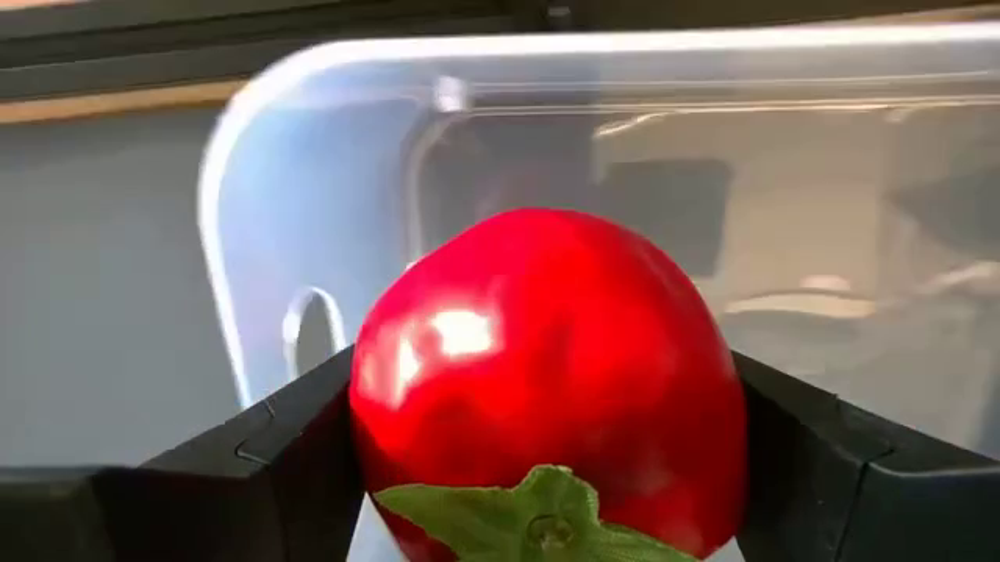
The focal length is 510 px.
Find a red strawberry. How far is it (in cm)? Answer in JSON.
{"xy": [547, 375], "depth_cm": 6.6}
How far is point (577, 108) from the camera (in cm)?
13.3
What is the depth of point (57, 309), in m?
0.175
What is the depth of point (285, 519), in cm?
6.2
